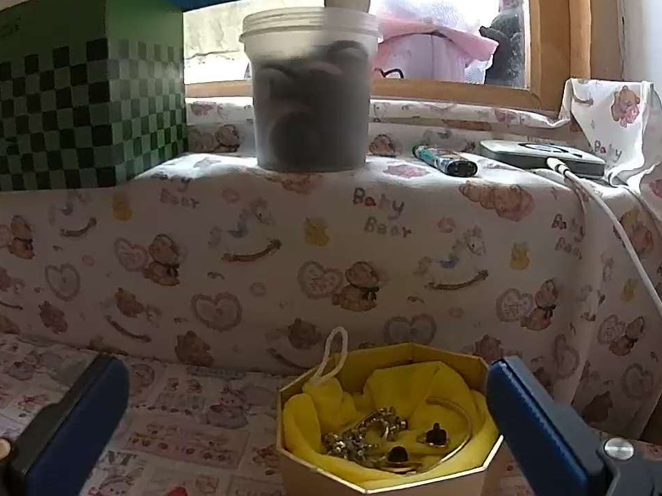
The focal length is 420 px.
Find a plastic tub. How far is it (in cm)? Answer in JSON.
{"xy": [309, 56], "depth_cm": 24.2}
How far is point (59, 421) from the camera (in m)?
0.070
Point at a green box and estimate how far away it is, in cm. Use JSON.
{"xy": [61, 89], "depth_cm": 21.9}
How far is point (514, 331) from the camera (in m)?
0.264
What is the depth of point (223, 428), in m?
0.237
